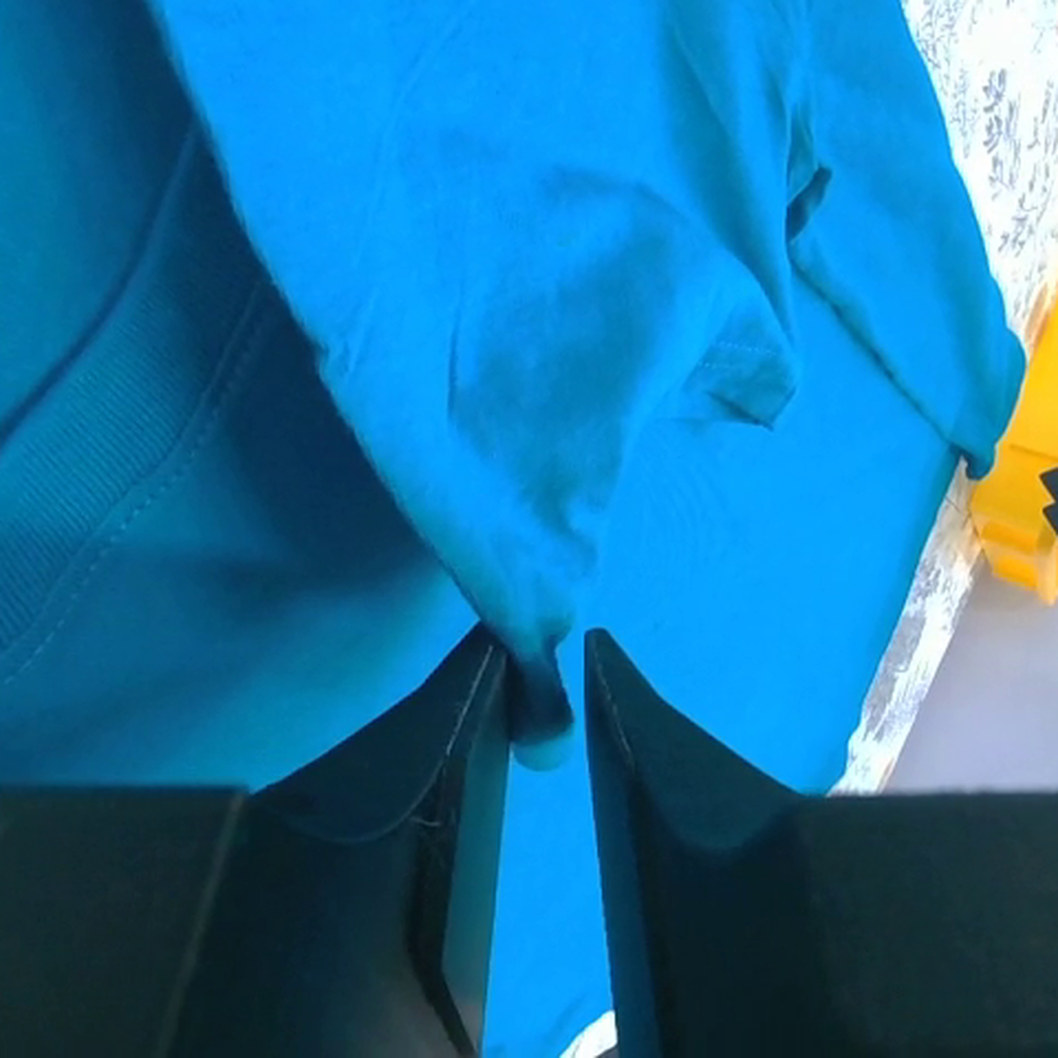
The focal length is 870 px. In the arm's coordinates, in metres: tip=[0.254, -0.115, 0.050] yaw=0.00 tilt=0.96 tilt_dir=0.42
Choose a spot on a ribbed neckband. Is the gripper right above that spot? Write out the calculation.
Ribbed neckband: pixel (93, 457)
Where the gripper would land: (404, 574)
Error right in the picture ≈ -0.050 m
Error up in the picture ≈ 0.043 m
Picture right, in the arm's axes = (cos(yaw), sin(yaw)) = (cos(0.00), sin(0.00)) = (1.000, 0.000)
Picture up, in the arm's axes = (-sin(yaw), cos(yaw)) = (0.000, 1.000)
Move = error right × picture right + error up × picture up = -0.050 × (1.000, 0.000) + 0.043 × (0.000, 1.000) = (-0.050, 0.043) m
Target = tip + move = (0.254, -0.115) + (-0.050, 0.043) = (0.204, -0.072) m
Distance to move = √((-0.050)² + 0.043²) = 0.066 m
Lined up (within 0.02 m)? 0.066 ≥ 0.02, so no
